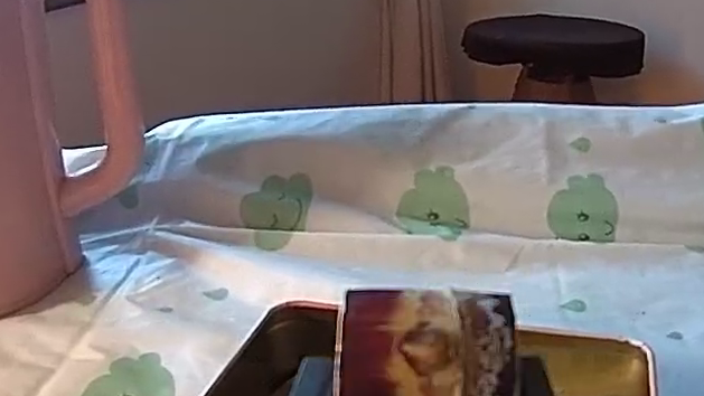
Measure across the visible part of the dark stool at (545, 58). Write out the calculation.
Actual size ≈ 56.4 cm
Edge pixels: (465, 54), (643, 63)
Size in pixels = √((643 − 465)² + (63 − 54)²) = 178 px
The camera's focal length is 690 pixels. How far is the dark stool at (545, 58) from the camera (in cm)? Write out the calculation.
Distance from the camera = focal length × actual size ÷ size in pixels = 690 × 56.4 ÷ 178 = 218.6 cm
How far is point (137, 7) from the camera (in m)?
1.33
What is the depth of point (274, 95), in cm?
186.2
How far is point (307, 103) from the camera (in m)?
2.04
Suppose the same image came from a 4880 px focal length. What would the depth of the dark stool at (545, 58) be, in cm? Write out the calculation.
Distance from the camera = focal length × actual size ÷ size in pixels = 4880 × 56.4 ÷ 178 = 1546.2 cm
